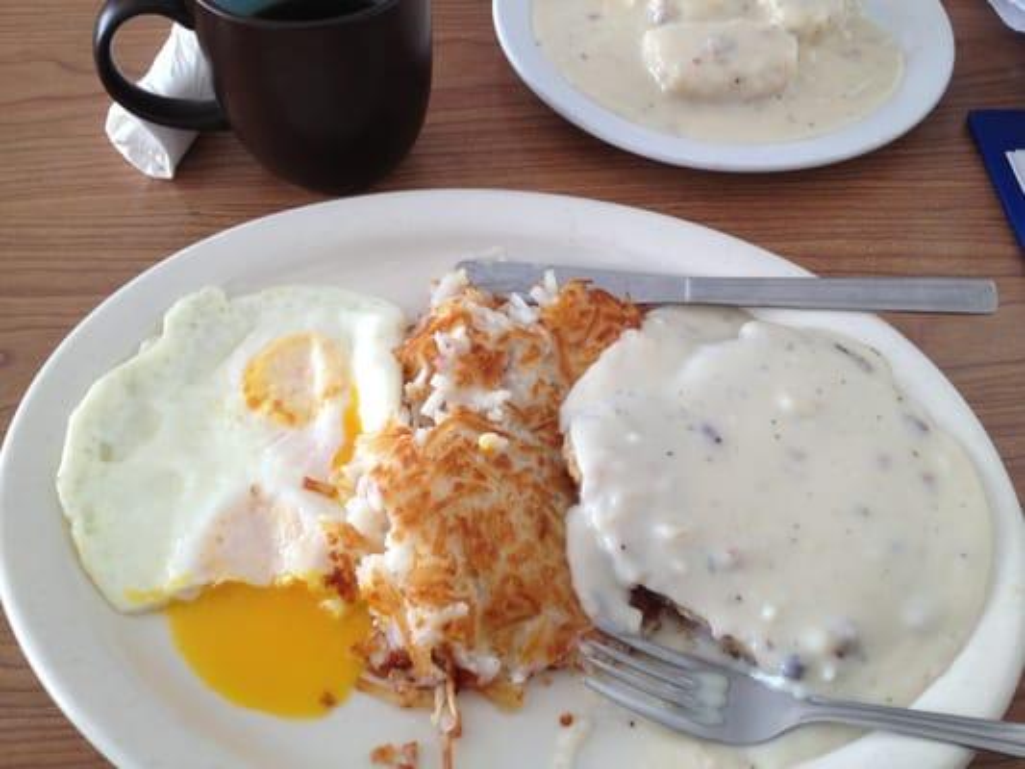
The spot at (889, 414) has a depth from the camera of 0.534 metres.
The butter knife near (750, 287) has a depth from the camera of 0.576 metres.
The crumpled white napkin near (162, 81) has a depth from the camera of 0.650 metres.
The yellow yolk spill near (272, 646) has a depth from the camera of 0.500 metres.
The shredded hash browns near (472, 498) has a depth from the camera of 0.503 metres.
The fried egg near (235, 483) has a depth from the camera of 0.532 metres.
